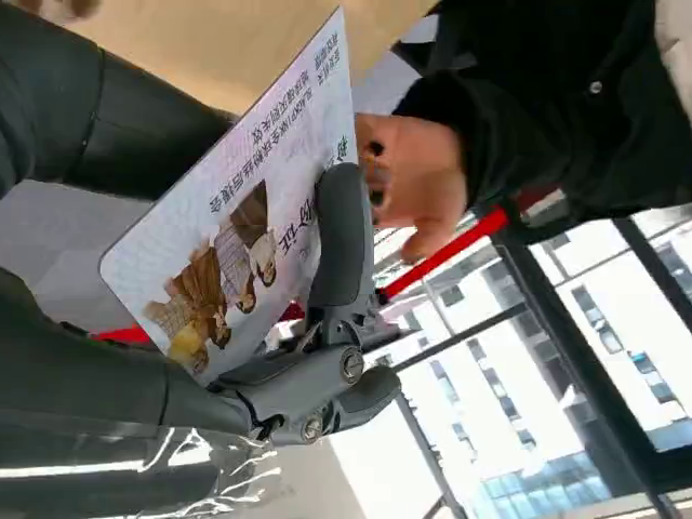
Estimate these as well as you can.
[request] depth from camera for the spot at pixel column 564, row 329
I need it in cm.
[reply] About 300.5 centimetres
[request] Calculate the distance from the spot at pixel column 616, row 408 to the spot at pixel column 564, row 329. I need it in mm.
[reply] About 522 millimetres
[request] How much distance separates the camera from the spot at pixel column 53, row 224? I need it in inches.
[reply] About 68.5 inches
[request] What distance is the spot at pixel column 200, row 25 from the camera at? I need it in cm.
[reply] About 39.4 centimetres
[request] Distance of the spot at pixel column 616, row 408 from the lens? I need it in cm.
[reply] About 283.8 centimetres
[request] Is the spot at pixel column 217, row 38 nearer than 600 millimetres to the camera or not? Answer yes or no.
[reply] Yes
